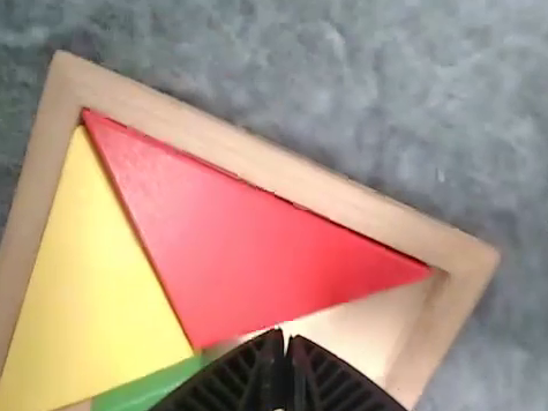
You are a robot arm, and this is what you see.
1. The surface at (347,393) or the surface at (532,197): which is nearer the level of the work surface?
the surface at (532,197)
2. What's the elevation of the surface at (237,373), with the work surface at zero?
approximately 3.7 cm
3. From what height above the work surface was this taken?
approximately 13.7 cm
